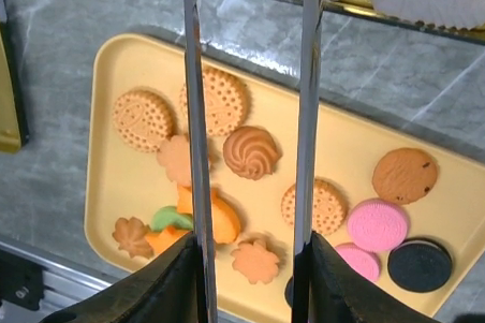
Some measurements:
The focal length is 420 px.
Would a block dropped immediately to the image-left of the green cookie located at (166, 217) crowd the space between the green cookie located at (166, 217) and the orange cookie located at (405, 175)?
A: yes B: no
B
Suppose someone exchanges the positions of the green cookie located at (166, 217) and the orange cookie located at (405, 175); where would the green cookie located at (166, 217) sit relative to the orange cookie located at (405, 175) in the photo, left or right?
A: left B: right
B
